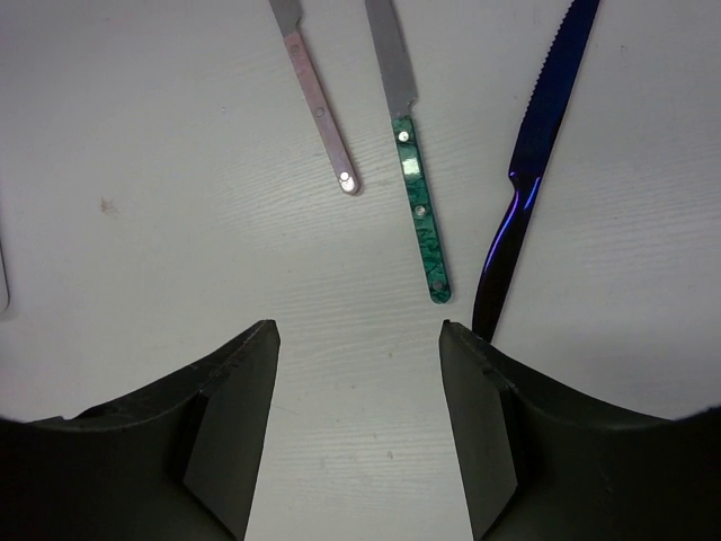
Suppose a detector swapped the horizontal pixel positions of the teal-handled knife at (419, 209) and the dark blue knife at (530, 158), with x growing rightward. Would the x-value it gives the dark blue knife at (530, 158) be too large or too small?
too small

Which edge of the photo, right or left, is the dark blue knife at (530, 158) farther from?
left

